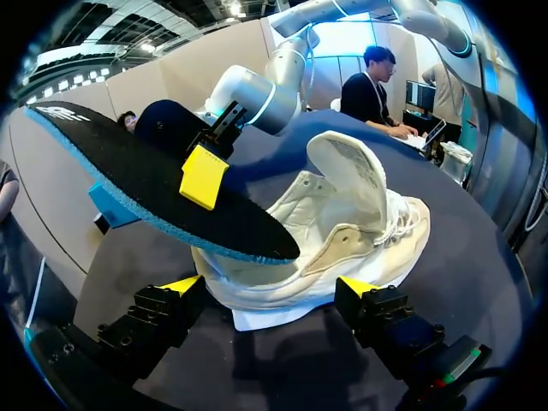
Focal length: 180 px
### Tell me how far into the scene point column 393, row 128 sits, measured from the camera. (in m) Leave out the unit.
0.866

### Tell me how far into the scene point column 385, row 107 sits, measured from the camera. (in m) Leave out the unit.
1.025

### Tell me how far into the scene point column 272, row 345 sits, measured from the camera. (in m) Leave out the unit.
0.152

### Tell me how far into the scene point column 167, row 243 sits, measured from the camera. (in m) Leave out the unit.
0.299

